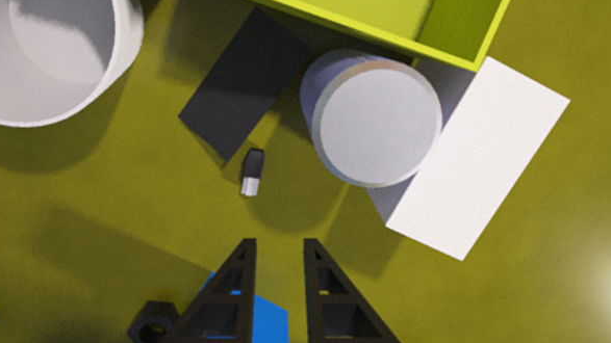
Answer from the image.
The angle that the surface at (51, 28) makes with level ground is 0 degrees.
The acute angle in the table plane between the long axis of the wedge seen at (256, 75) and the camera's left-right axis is 52 degrees.
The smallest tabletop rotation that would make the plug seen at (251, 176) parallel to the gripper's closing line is 79 degrees.
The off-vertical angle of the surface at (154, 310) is 1 degree.
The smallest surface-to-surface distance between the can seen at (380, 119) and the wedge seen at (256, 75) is 0.6 centimeters.
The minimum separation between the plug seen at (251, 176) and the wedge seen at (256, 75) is 0.9 centimeters.
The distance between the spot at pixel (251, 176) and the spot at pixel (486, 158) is 16.8 centimeters.
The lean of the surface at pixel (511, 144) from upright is 90 degrees.
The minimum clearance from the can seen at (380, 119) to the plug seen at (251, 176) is 4.2 centimeters.
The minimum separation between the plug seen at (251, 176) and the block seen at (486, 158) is 7.4 centimeters.
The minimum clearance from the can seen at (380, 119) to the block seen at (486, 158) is 0.7 centimeters.
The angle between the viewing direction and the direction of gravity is 19 degrees.
